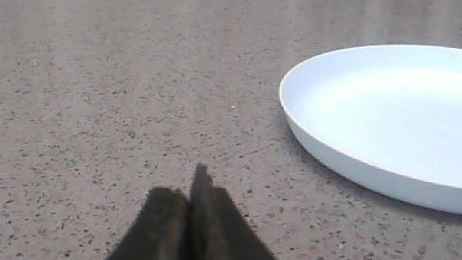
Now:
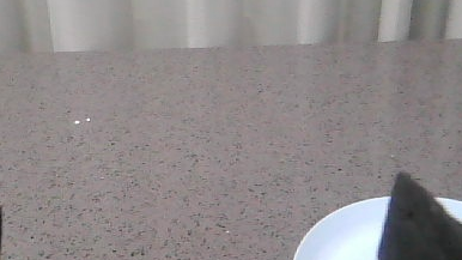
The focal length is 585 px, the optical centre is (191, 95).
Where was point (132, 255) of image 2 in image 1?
[113, 94]
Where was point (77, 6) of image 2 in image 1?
out of view
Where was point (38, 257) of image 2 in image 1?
[14, 94]
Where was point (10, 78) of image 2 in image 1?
out of view
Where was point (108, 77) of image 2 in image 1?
out of view
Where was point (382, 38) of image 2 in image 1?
out of view
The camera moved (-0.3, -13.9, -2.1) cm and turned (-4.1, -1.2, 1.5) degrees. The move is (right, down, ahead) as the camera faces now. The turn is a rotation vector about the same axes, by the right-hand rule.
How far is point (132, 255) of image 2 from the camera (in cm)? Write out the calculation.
Same point in image 1: (113, 94)
Lens distortion: small
Without the rotation = (113, 94) rotated by (4.1, 1.2, -1.5) degrees = (125, 54)
Disparity in y = 54 - 255 = -201 px
Pixels from centre = 54 - 95 = -41 px
Depth = (focal length * move down - pixels from centre * move ahead) / disparity = (585 * (-13.9) - (-41) * (-2.1)) / (-201) = (-8131.5 - 86.1) / (-201) = -8217.6 / (-201) = 40.9 cm
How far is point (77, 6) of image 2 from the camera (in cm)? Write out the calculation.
Same point in image 1: out of view, so can't triangulate
Depth ~ 72.0 cm
